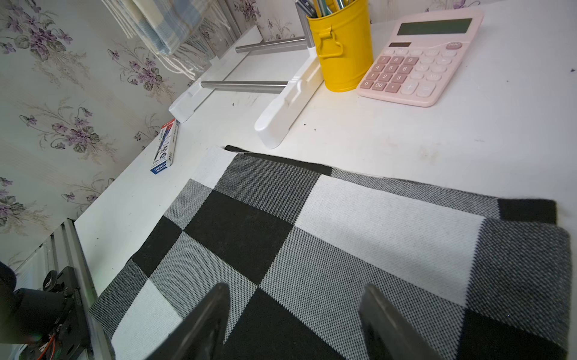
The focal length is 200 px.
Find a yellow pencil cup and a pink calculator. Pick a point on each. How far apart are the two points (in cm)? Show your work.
Yellow pencil cup: at (341, 31), depth ≈ 29.0 cm
Pink calculator: at (409, 74), depth ≈ 29.6 cm
Difference across the image ≈ 11.5 cm
Depth difference = 29.6 - 29.0 = 0.6 cm
Distance = √(difference across the image² + depth difference²) = √(11.5² + 0.6²) = 11.5 cm
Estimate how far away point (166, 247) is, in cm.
31.4
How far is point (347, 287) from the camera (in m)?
0.191
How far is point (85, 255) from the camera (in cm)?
40.4
